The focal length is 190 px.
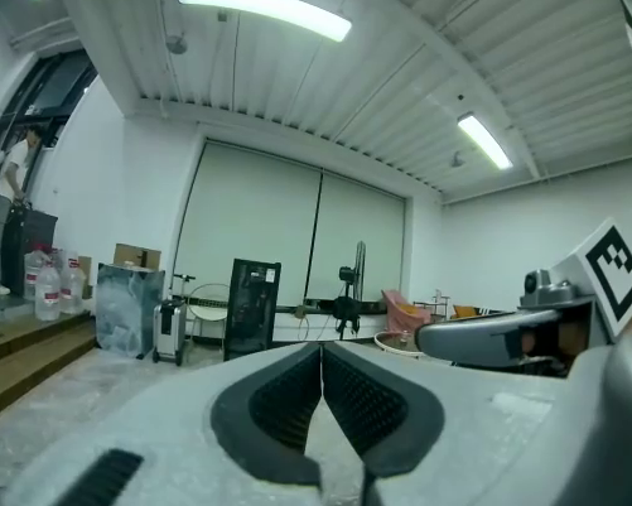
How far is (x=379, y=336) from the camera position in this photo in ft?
6.033

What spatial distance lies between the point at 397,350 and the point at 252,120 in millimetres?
3138

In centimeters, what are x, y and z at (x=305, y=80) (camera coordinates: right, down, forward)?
(-11.3, -181.4, 157.0)

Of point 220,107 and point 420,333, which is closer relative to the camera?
point 420,333

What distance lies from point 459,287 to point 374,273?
69.32 inches

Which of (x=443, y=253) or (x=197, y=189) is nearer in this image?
(x=197, y=189)

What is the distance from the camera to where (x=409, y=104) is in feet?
5.389

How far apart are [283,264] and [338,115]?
6.853ft

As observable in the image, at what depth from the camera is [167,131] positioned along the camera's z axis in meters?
1.836

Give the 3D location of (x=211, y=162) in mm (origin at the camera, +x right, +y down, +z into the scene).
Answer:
(-1436, -1235, 2262)

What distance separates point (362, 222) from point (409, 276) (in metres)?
1.275

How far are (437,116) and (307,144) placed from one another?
173.4 cm

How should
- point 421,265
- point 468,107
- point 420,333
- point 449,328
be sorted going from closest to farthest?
point 449,328 → point 420,333 → point 468,107 → point 421,265

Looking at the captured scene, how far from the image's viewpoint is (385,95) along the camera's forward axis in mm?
1609

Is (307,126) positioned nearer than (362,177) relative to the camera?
Yes

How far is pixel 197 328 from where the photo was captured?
194.2 centimetres

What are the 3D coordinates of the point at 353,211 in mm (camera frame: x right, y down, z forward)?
(617, -681, 3020)

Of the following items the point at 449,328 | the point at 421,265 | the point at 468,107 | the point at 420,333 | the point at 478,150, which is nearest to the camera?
the point at 449,328

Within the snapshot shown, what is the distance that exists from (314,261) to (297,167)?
1.454 metres

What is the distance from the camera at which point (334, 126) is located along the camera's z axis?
2270mm

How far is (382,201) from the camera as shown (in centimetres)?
325.5

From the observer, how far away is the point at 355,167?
275.1 centimetres

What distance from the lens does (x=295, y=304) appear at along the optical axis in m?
2.659
